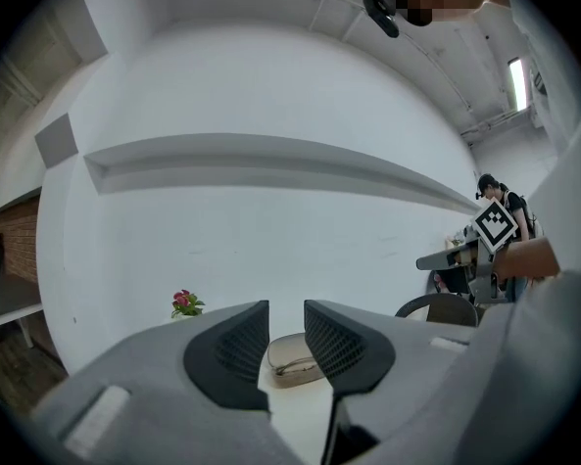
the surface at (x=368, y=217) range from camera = 0.81 m
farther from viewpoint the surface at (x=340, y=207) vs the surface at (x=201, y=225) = the surface at (x=340, y=207)
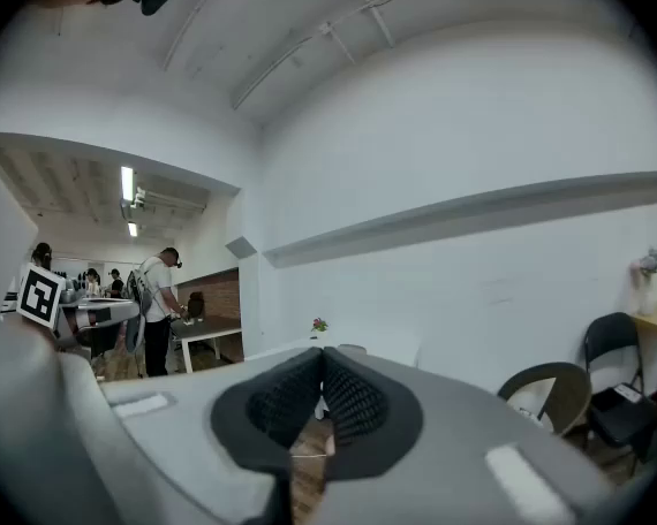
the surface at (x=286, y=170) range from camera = 1.44 m
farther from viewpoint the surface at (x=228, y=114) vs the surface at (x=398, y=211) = the surface at (x=228, y=114)
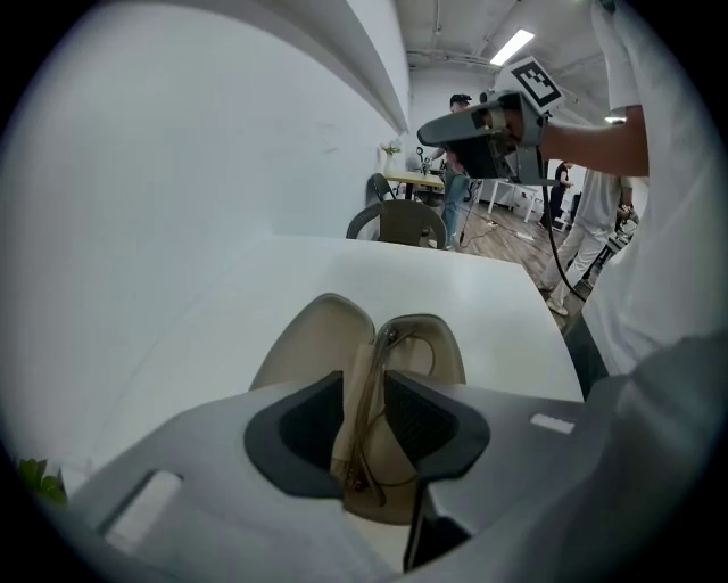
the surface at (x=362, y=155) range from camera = 0.97 m
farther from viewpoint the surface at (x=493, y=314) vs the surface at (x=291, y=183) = the surface at (x=291, y=183)
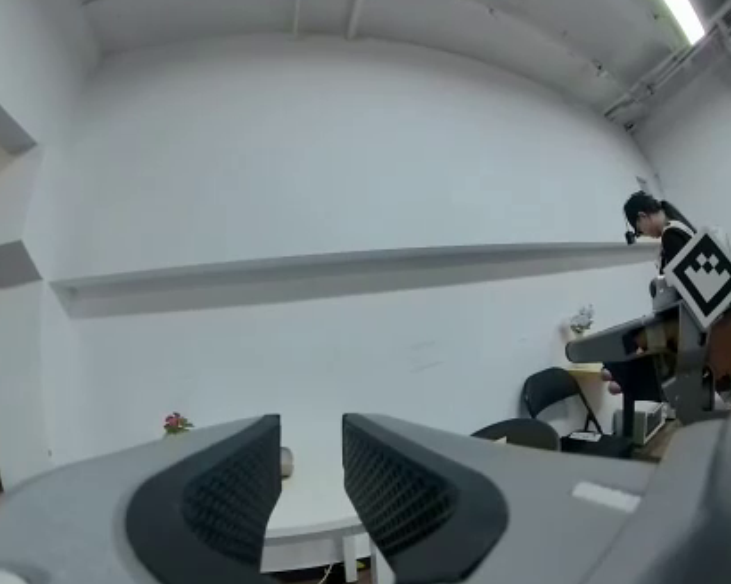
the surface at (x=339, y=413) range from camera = 1.11 m
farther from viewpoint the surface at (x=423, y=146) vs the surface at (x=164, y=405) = the surface at (x=423, y=146)
